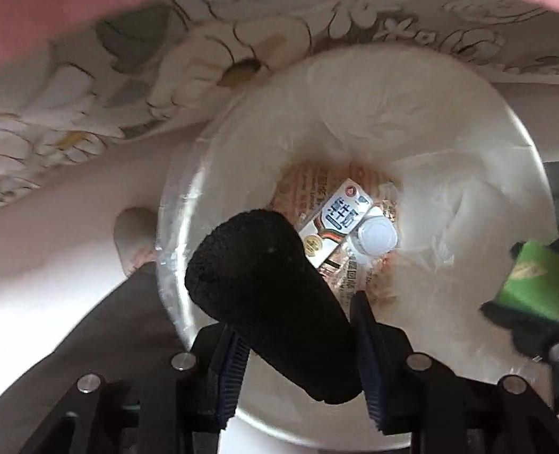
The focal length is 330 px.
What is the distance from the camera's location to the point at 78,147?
15.0cm

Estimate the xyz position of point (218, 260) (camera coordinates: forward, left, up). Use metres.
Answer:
(0.080, 0.015, -0.008)

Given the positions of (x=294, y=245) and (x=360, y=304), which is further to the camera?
(x=360, y=304)

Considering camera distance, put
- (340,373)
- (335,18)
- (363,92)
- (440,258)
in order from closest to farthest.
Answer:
1. (340,373)
2. (335,18)
3. (363,92)
4. (440,258)

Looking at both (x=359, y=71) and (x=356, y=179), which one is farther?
(x=356, y=179)

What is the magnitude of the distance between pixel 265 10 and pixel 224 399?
0.14 metres

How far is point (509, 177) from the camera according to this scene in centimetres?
18.6

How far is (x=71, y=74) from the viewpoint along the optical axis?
8.4 cm

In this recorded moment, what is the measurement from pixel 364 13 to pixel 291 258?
0.12 metres

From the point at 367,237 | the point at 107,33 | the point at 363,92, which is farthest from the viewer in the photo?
the point at 367,237

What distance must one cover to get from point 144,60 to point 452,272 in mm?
296

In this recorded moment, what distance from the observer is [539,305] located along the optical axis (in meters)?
0.10

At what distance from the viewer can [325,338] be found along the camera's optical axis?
0.305 feet

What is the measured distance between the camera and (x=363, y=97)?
0.671 feet

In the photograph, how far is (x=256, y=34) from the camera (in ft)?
0.42

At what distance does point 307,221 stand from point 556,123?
0.54 meters

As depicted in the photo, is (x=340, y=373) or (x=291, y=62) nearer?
(x=340, y=373)

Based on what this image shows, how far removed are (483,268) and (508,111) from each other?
0.13 m

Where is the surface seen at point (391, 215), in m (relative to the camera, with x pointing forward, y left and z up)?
(0.402, -0.144, 0.015)

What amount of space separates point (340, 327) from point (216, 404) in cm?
4.7

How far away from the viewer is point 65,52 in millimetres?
73

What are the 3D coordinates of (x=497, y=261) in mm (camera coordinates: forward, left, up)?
(211, -168, -28)

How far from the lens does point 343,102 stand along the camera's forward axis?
20.8 cm
